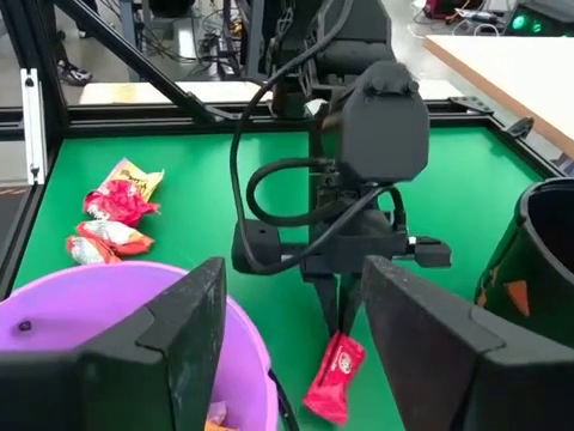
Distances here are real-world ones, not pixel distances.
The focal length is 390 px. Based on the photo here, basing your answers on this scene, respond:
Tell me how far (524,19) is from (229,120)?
379.0 centimetres

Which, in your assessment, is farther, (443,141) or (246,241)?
(443,141)

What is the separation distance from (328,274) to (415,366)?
9.63 inches

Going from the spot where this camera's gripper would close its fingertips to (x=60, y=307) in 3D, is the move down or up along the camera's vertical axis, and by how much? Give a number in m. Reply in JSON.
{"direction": "down", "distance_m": 0.039}

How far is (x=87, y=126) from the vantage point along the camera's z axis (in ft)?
1.82

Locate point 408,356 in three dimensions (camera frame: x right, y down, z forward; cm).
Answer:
(2.5, 3.0, 8.4)

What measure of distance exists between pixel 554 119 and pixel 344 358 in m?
0.65

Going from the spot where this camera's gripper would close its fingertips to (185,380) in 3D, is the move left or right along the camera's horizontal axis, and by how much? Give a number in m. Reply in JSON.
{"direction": "left", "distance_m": 0.021}

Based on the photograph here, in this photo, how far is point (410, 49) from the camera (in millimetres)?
3417

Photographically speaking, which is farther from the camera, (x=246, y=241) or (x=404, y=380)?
(x=246, y=241)

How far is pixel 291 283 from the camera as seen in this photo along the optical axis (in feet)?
1.35

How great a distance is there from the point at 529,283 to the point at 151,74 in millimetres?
499

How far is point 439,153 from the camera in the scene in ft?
2.10

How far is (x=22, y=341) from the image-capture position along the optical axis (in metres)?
0.22

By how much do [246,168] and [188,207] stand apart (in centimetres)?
11.6

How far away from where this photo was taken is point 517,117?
2.485ft

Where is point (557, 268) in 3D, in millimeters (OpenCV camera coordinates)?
(187, 37, 282)

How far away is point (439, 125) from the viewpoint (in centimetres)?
70.4

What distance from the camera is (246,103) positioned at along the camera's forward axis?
669mm

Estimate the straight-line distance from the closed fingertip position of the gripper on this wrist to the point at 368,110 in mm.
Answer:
170

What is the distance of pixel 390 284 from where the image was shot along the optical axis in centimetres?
9.0

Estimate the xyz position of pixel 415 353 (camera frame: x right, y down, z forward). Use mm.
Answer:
(26, 28, 81)

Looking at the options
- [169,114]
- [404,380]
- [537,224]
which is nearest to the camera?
[404,380]

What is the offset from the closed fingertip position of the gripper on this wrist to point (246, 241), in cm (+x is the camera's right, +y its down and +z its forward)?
(-3.4, 0.2, 19.5)

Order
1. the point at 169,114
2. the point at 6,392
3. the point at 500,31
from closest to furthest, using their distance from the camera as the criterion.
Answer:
the point at 6,392, the point at 169,114, the point at 500,31

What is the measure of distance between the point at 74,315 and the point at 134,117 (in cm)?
43.5

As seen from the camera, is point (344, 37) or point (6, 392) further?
point (344, 37)
